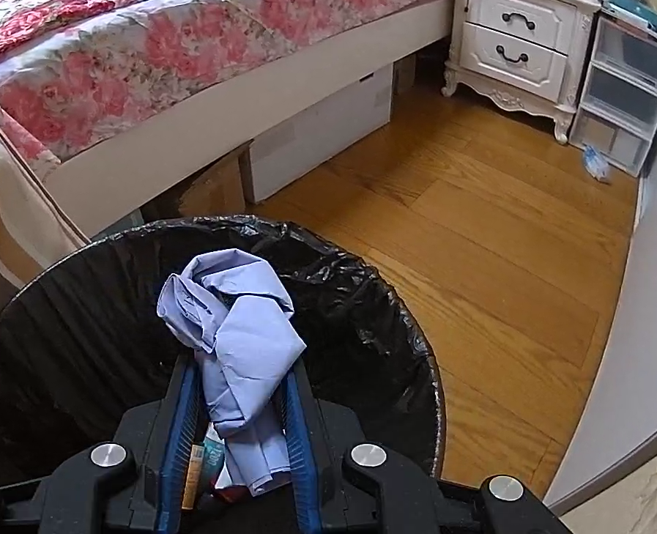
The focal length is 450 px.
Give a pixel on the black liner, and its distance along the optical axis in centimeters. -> column 108, row 327, 28.2 cm
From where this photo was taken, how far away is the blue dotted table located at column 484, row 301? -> no blue dotted table visible
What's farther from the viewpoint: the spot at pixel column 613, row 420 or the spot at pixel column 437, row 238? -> the spot at pixel column 437, row 238
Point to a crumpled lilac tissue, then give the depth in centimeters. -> column 232, row 349, 10.9 cm
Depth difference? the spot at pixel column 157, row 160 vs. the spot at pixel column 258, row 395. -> 68.0 cm
